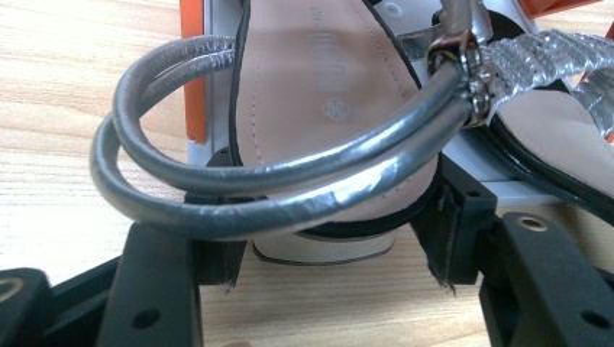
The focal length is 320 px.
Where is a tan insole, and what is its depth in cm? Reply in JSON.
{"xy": [326, 83], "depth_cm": 9.0}
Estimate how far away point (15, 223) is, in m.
0.11
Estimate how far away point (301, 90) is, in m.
0.09
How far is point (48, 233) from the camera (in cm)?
10.8
